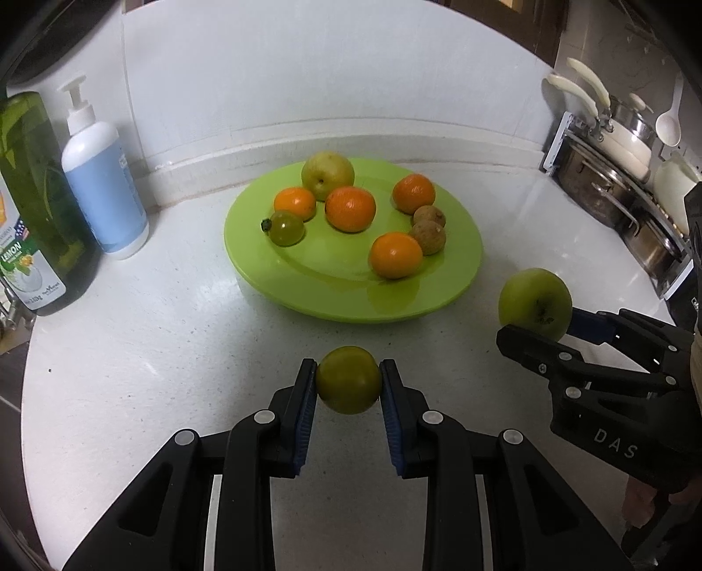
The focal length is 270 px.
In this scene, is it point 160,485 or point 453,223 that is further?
point 453,223

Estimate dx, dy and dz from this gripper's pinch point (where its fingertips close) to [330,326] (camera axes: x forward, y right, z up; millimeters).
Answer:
(40, -11, 17)

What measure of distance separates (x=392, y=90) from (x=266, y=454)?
0.364m

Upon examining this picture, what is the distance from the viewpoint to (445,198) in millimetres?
247

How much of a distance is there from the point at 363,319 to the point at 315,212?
0.380 feet

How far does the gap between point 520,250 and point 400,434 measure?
0.255 metres

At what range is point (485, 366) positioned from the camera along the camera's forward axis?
0.521ft

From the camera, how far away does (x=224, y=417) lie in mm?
128

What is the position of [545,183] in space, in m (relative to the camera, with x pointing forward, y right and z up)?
(0.397, 0.397, 0.230)

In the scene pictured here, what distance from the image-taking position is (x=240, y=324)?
166 mm

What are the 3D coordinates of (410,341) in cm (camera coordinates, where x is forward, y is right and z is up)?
(16.8, 4.0, -2.8)

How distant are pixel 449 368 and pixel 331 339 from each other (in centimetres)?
7.7

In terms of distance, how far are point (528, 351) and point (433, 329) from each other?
0.071 m

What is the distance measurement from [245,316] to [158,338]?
0.068 m

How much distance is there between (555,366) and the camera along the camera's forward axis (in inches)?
3.55

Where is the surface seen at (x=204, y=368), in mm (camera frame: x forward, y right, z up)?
(145, -88, -43)

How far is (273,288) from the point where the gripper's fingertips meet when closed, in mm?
69

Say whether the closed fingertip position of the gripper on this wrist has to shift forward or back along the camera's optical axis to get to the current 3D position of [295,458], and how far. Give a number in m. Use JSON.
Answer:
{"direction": "back", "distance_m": 0.066}

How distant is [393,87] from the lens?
25.3cm

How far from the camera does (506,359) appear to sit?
0.162m

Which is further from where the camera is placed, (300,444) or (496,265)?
(496,265)

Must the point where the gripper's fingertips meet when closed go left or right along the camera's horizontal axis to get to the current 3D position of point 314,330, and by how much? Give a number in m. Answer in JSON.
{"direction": "left", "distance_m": 0.021}

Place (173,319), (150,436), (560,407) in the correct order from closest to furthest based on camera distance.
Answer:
(560,407) < (150,436) < (173,319)

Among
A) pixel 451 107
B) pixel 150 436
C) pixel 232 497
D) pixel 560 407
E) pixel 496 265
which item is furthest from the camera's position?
pixel 451 107

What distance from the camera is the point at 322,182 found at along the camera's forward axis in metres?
0.220

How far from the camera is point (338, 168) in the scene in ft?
0.709

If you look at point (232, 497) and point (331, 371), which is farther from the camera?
point (331, 371)
